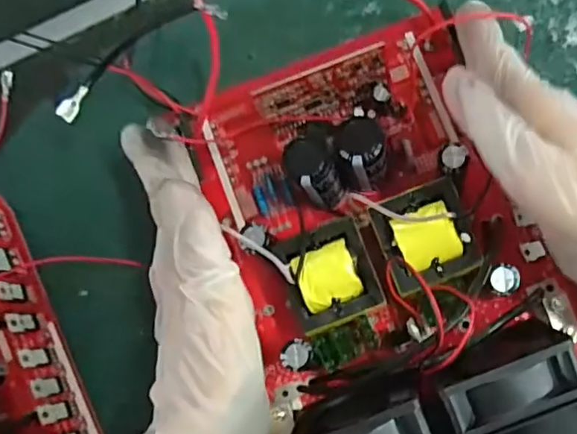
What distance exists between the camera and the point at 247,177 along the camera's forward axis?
325 mm

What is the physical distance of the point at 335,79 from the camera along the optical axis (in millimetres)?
294

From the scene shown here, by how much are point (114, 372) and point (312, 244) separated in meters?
0.14

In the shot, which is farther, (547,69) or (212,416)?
(547,69)

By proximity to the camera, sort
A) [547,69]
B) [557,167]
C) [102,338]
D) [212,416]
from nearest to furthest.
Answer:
[557,167]
[212,416]
[547,69]
[102,338]

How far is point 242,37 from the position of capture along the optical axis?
0.35 meters

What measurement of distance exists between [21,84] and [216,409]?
23.0 centimetres

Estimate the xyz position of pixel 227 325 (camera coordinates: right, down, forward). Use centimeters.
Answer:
(-2.4, 4.6, 23.7)

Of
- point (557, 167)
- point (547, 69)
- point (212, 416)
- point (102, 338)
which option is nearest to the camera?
point (557, 167)

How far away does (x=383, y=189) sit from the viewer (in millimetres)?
301

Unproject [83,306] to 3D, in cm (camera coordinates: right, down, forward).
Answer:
(-10.9, 5.2, 33.2)

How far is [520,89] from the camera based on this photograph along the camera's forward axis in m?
0.23

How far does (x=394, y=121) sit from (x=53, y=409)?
9.21 inches

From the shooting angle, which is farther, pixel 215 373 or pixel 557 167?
pixel 215 373

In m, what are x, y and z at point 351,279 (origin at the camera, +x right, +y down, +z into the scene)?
(0.030, 0.030, 0.267)

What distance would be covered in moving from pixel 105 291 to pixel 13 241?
0.06 m

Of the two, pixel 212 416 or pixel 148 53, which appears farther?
pixel 148 53

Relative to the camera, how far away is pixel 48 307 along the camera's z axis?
13.18 inches

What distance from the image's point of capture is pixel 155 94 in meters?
0.34

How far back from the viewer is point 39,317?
327mm

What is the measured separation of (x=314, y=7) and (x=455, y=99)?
141mm

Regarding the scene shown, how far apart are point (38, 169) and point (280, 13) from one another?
160 millimetres

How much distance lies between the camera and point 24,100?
37.0 cm
